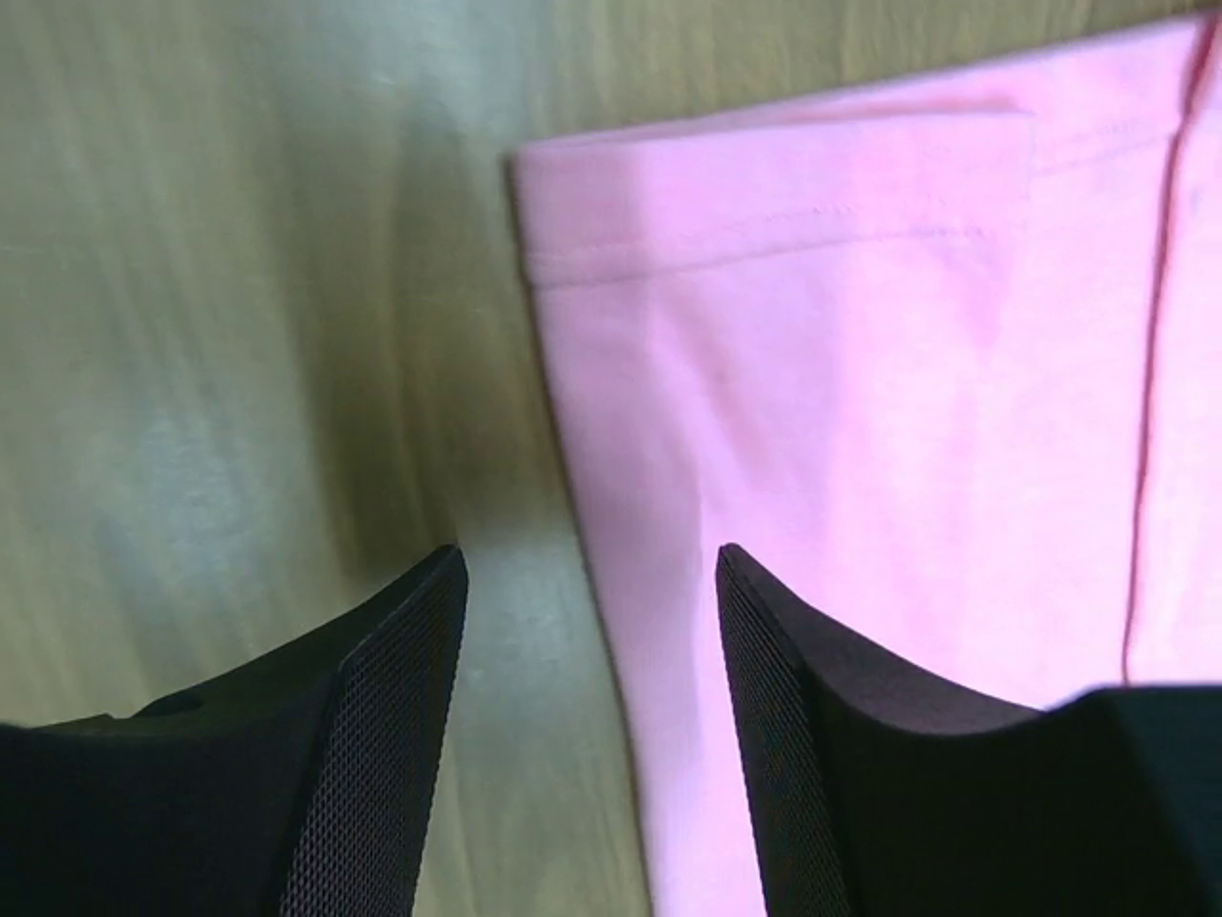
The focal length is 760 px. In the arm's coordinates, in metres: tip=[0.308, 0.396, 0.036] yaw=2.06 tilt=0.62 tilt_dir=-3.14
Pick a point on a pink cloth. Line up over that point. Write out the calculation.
Pink cloth: pixel (881, 335)
Where the gripper would land: (579, 547)
Offset right in the picture ≈ 0.066 m
Offset up in the picture ≈ 0.039 m
Picture right, in the arm's axes = (cos(yaw), sin(yaw)) = (cos(2.06), sin(2.06)) = (-0.470, 0.883)
Picture up, in the arm's axes = (-sin(yaw), cos(yaw)) = (-0.883, -0.470)
Move = offset right · picture right + offset up · picture up = 0.066 · (-0.470, 0.883) + 0.039 · (-0.883, -0.470) = (-0.065, 0.040) m
New position = tip + move = (0.308, 0.396) + (-0.065, 0.040) = (0.243, 0.436) m
Distance to move = √((-0.065)² + 0.040²) = 0.076 m
Already lined up (within 0.02 m)? 0.076 ≥ 0.02, so no
